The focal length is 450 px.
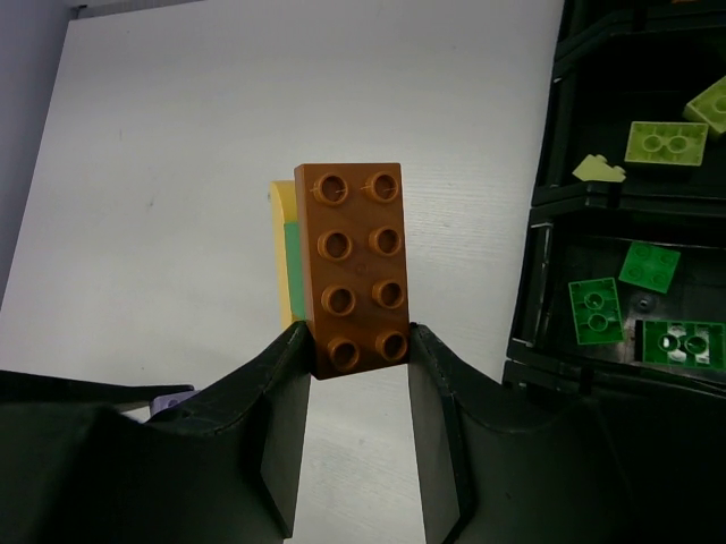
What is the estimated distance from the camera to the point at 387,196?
0.433 ft

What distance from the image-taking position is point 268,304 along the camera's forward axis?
1.574 feet

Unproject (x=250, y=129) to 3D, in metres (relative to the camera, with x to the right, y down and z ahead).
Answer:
(-0.128, -0.166, 0.526)

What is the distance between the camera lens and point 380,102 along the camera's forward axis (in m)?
0.46

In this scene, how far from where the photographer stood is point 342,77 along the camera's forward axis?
0.48 meters

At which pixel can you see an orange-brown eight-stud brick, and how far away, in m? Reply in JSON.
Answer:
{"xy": [354, 261], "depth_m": 0.130}

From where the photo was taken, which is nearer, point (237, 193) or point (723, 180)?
point (723, 180)

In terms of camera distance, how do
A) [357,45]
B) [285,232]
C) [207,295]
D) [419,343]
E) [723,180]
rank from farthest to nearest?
[207,295], [357,45], [723,180], [285,232], [419,343]

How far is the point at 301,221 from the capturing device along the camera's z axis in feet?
0.43

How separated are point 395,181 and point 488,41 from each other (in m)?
0.36

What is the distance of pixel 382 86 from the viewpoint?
45.8 cm

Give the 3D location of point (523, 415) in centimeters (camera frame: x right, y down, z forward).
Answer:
(2.6, 2.3, 7.2)

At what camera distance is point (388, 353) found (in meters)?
0.14

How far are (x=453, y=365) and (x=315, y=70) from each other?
47.0 centimetres

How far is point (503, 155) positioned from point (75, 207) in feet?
1.96

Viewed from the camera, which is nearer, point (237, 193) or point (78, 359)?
point (237, 193)

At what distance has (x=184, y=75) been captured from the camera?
58.8 centimetres

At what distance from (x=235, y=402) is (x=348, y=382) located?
1.169 ft
